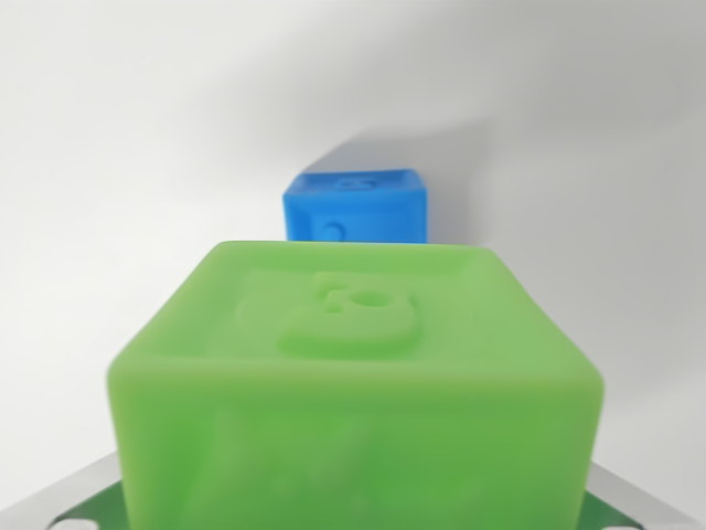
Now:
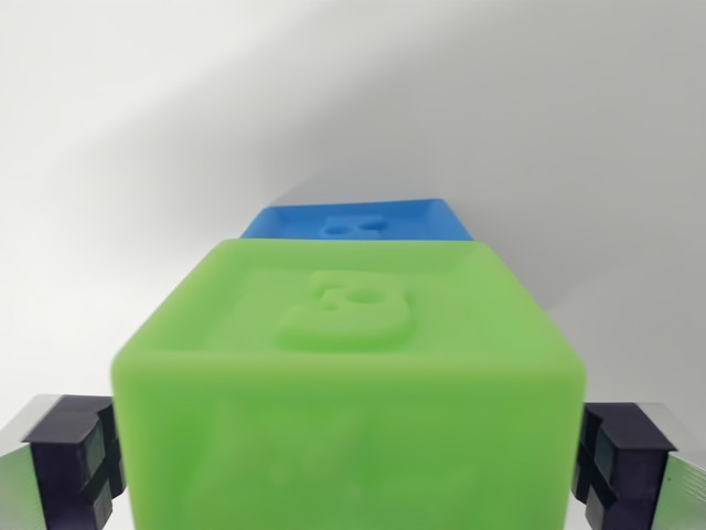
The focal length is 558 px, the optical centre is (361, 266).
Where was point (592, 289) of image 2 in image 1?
[513, 229]
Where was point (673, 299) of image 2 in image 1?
[566, 236]
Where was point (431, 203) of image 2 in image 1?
[403, 174]
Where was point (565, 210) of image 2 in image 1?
[493, 176]
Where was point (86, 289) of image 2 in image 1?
[180, 229]
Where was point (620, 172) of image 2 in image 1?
[527, 151]
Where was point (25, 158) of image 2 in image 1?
[144, 142]
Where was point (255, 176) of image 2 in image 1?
[292, 154]
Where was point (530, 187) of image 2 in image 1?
[470, 161]
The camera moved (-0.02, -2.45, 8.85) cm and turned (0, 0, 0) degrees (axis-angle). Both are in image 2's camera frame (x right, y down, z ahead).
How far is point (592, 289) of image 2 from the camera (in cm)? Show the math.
Match in image 1: (513, 229)
Lens distortion: small
Without the rotation = (513, 229) rotated by (0, 0, 0) degrees = (513, 229)
Parallax in x = 513 - 592 = -79 px
Pixels from centre = 513 - 361 = 152 px
Depth = (focal length · move right - pixels from centre · move ahead) / parallax = (558 · (-0.02) - 152 · 8.85) / (-79) = (-11.16 - 1345.2) / (-79) = -1356.36 / (-79) = 17.2 cm
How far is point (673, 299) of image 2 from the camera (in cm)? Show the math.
Match in image 1: (566, 236)
Lens distortion: small
Without the rotation = (566, 236) rotated by (0, 0, 0) degrees = (566, 236)
Parallax in x = 566 - 673 = -107 px
Pixels from centre = 566 - 361 = 205 px
Depth = (focal length · move right - pixels from centre · move ahead) / parallax = (558 · (-0.02) - 205 · 8.85) / (-107) = (-11.16 - 1814.25) / (-107) = -1825.41 / (-107) = 17.1 cm
